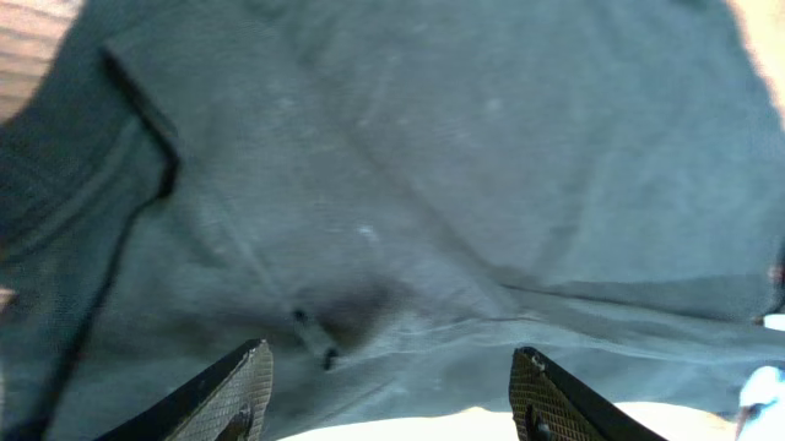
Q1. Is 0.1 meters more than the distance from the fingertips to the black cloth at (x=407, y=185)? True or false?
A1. True.

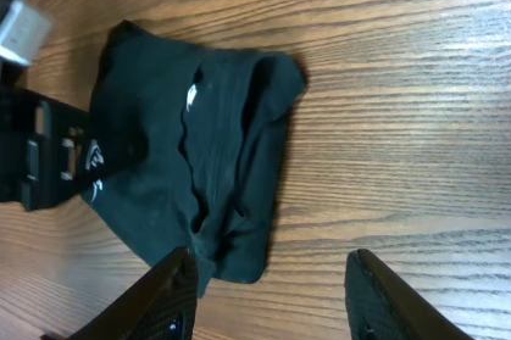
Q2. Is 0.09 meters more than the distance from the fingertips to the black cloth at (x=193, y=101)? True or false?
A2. False.

